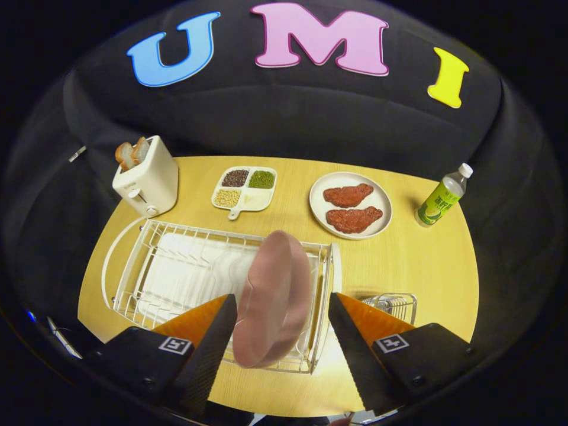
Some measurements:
Q: does the basket at (396,306) exceed 400 millimeters in distance from the camera
Return a boolean.
A: False
Q: Camera-wise, the bench at (410,260) or the spot at pixel (386,133), which is closer?
A: The bench at (410,260)
Q: I want to know how far the rack at (149,278) is from the bench at (410,260). Use millimeters. No need to be exact.
A: 603 millimeters
Q: Looking at this photo, what's the depth of the rack at (149,278)? Use millimeters. No need to be exact.
A: 351 millimeters
Q: Compute the depth of the spot at pixel (255,164) in camera coordinates. Use millimeters. No need to be exact.
A: 594 millimeters
Q: Determine whether the spot at pixel (361,274) or the spot at pixel (370,171) is closer to the camera.
A: The spot at pixel (361,274)
